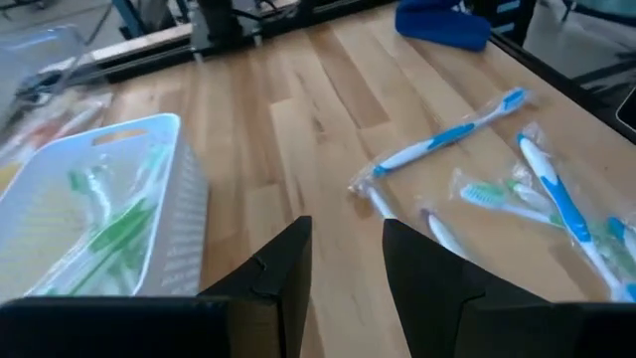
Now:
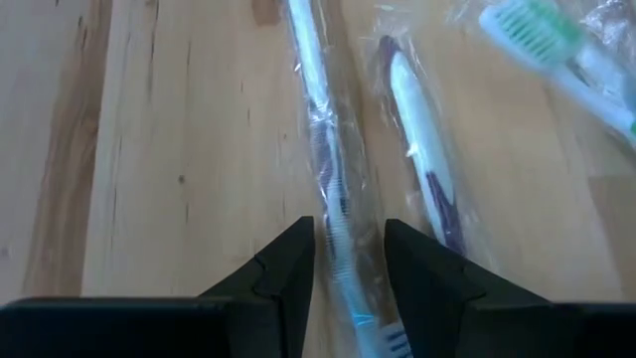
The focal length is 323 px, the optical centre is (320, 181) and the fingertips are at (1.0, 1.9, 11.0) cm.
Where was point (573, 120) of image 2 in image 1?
[530, 227]
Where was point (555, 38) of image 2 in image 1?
[493, 196]
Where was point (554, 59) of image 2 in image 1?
[498, 203]
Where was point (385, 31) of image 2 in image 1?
[421, 206]
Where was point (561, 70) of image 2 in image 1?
[505, 205]
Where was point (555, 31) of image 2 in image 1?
[491, 193]
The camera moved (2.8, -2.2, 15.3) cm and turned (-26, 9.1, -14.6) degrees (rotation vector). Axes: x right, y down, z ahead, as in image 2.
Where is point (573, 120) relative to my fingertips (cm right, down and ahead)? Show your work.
Match in image 1: (530, 227)
Lens distortion: small
With the camera's turn undone = (530, 227) rotated by (26, -9.1, 14.6) degrees = (466, 123)
Parallax in x = 466 − 573 = -107 px
Pixels from centre = 466 − 320 = 146 px
Depth = (focal length × move right − pixels from centre × move ahead) ÷ parallax = (323 × 2.8 − 146 × 15.3) ÷ (-107) = (904.4 − 2233.8) ÷ (-107) = -1329.4 ÷ (-107) = 12.4 cm
Right of the camera ≈ 9.9 cm
Down from the camera ≈ -2.4 cm
Offset = (right, down, depth) − fingertips = (9.9, -2.4, 12.4) − (1.0, 1.9, 11.0) = (8.9, -4.3, 1.4) cm
If I closed now, would that point be between the fingertips? no
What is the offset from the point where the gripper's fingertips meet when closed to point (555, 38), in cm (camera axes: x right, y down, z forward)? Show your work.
Match in image 1: (493, 196)
Lens distortion: small
With the camera's turn undone = (493, 196) rotated by (26, -9.1, 14.6) degrees = (448, 86)
Parallax in x = 448 − 555 = -107 px
Pixels from centre = 448 − 320 = 128 px
Depth = (focal length × move right − pixels from centre × move ahead) ÷ parallax = (323 × 2.8 − 128 × 15.3) ÷ (-107) = (904.4 − 1958.4) ÷ (-107) = -1054 ÷ (-107) = 9.9 cm
Right of the camera = (x − centre x) × depth ÷ focal length = (555 − 320) × 9.9 ÷ 323 = 7.2 cm
Down from the camera = (y − centre y) × depth ÷ focal length = (38 − 181) × 9.9 ÷ 323 = -4.4 cm
Offset = (right, down, depth) − fingertips = (7.2, -4.4, 9.9) − (1.0, 1.9, 11.0) = (6.2, -6.3, -1.1) cm
If I closed now, would that point be between the fingertips? no
